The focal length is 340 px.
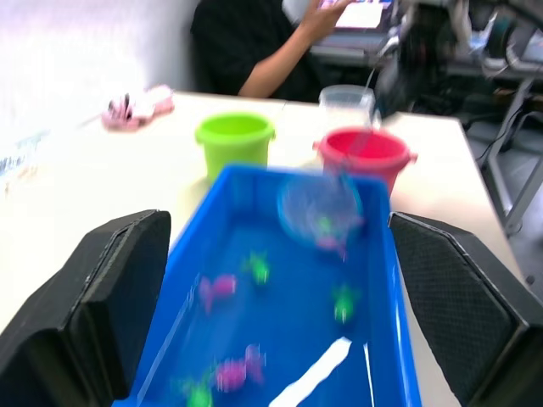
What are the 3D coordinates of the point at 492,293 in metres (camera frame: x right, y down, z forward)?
(0.041, 0.017, 0.061)

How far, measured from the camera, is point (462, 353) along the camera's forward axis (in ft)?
0.220

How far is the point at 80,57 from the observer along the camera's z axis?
2.485ft

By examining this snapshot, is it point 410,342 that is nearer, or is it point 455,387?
point 455,387

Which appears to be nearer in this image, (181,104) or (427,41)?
(427,41)

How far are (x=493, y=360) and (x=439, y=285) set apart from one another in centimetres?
1.8

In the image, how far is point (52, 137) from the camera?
0.677 m

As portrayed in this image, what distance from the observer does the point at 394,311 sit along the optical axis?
0.752 feet

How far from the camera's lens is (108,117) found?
2.566ft

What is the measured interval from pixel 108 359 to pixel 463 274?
7.2cm

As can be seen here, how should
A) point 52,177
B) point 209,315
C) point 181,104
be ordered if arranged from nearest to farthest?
point 209,315 → point 52,177 → point 181,104

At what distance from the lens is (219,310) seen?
0.303m

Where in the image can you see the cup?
(346, 103)

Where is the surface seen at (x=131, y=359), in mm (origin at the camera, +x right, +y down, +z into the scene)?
(-29, 33, 70)

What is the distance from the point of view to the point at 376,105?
0.354m

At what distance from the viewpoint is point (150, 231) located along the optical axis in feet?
0.268

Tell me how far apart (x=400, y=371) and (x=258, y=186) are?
10.17 inches

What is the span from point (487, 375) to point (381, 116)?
0.325m
